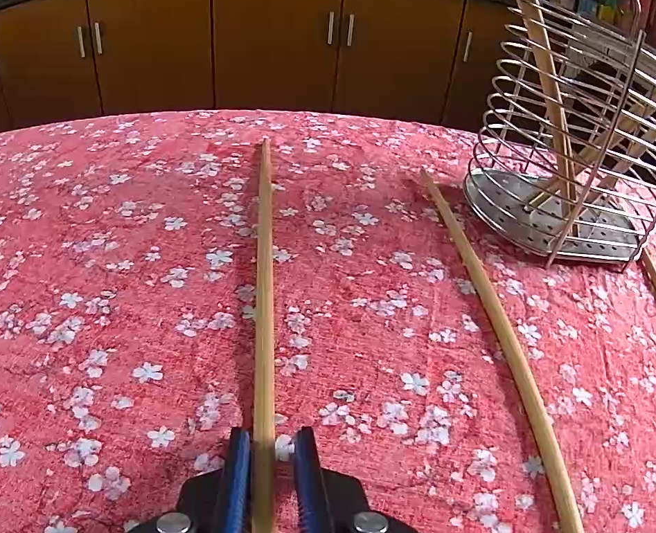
Q: Which has the lower depth value, the surface at (37, 318) or the surface at (496, 100)?
A: the surface at (37, 318)
Q: Would you say the surface at (574, 325) sits under 42 centimeters away from the camera? Return a boolean.
A: true
Q: What's the range from the camera to the surface at (49, 215)?
A: approximately 19.6 centimeters
Q: Could you tell me how far apart the surface at (49, 215) and the surface at (355, 309) really are?
A: approximately 16.9 centimeters
Q: What's the range from the camera to the surface at (355, 309)?
A: approximately 17.0 centimeters
Q: Tell me the distance between the camera and the surface at (71, 209).
A: approximately 20.2 centimeters
